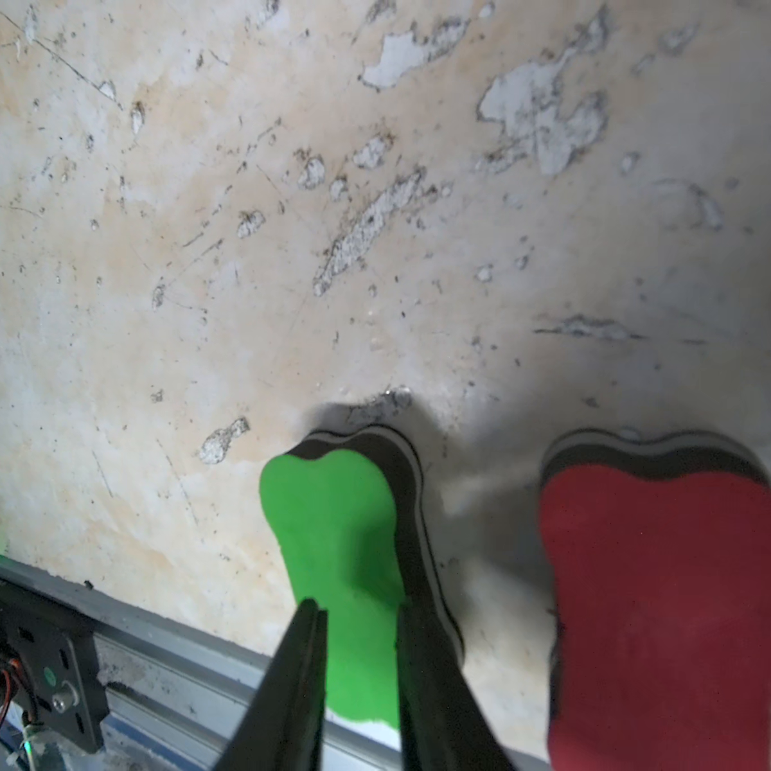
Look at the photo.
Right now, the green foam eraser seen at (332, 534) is 1.8 centimeters from the gripper tips.
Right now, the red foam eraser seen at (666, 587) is 6.0 centimeters from the gripper tips.
